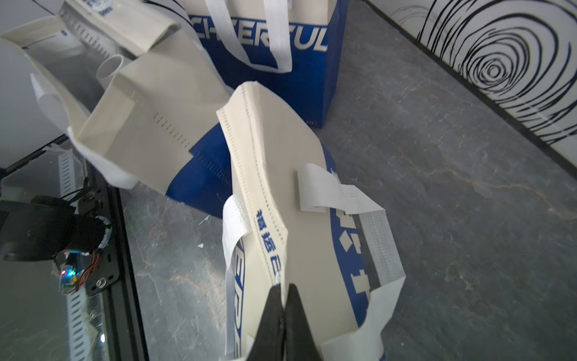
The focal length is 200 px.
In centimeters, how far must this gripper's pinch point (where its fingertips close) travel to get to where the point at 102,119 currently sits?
15.1

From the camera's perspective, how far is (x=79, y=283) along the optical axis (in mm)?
372

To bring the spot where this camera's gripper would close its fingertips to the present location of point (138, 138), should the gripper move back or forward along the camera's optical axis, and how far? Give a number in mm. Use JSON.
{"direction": "forward", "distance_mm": 60}

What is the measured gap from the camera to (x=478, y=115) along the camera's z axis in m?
0.356

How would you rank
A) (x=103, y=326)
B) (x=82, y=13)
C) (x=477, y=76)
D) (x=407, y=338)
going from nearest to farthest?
(x=82, y=13), (x=407, y=338), (x=103, y=326), (x=477, y=76)

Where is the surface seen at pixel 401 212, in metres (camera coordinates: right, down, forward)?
(0.193, 0.049, 0.327)

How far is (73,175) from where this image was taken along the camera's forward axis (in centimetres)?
47.2

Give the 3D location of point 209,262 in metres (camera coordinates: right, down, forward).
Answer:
(-0.129, 0.136, 0.356)

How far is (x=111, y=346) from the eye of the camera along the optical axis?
13.36 inches

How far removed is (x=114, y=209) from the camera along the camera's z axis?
0.427 m

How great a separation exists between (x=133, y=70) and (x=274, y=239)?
0.147 m

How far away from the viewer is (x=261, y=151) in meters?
0.108

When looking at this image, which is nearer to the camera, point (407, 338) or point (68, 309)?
point (407, 338)

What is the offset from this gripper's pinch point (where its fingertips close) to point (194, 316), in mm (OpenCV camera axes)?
(-147, 159, 237)

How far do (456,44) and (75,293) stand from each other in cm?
85.7

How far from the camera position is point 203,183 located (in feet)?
0.729

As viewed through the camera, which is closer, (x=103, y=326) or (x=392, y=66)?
(x=103, y=326)

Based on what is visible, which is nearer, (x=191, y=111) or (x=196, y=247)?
(x=191, y=111)

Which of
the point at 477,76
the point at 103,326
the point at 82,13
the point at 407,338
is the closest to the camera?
the point at 82,13

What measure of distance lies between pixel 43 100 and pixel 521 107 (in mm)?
672

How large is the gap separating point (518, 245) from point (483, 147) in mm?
147

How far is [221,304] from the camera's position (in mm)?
331

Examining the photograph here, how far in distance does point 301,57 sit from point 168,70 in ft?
0.582

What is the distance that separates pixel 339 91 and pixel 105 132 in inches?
15.74

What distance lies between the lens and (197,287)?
34.6cm

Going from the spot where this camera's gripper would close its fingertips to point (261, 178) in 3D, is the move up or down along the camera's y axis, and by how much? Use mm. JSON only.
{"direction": "up", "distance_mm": 51}

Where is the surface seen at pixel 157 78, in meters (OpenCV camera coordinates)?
(-0.093, -0.070, 0.150)
